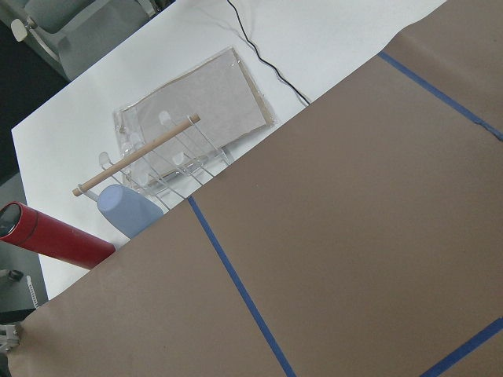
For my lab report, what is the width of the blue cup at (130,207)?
2.7 inches
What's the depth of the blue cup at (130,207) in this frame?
24.0 inches
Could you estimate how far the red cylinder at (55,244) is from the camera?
23.7 inches
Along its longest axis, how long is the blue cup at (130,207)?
3.8 inches
